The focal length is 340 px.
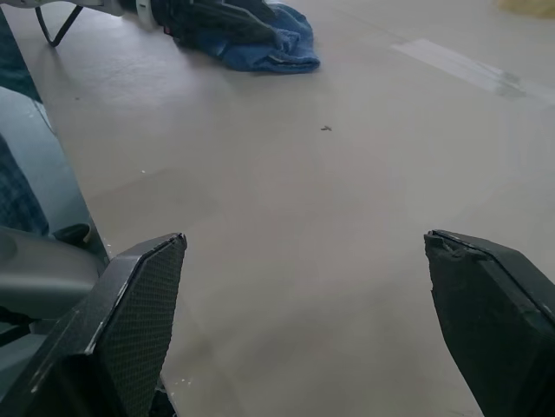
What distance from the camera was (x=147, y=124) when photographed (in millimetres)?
269

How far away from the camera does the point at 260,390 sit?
4.84 inches

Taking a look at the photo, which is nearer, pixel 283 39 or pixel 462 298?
pixel 462 298

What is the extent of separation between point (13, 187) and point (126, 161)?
73.0cm

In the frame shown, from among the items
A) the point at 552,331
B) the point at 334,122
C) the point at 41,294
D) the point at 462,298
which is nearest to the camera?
the point at 552,331

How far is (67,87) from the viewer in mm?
310

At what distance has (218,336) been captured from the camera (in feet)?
0.47

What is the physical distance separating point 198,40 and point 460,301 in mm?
363

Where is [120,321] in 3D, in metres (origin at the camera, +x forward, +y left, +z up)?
(0.062, 0.028, -0.020)

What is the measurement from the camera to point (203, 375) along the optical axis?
131 millimetres

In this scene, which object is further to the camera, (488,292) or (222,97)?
(222,97)

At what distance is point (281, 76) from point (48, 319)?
362 millimetres

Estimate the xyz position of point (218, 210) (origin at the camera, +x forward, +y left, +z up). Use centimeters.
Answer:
(20.2, 3.2, -0.2)

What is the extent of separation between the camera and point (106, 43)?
37.8 centimetres

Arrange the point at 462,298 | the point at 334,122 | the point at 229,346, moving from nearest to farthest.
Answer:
1. the point at 462,298
2. the point at 229,346
3. the point at 334,122

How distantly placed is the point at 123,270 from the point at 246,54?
306mm

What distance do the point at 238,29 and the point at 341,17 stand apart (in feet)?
0.60

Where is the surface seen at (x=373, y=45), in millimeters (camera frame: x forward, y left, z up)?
(380, -113, 182)

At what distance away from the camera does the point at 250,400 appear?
12.1cm

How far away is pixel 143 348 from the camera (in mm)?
69

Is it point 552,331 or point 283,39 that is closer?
point 552,331

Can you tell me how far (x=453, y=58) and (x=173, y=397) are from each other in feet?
1.30

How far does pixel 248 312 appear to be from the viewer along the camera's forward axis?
14.9 centimetres
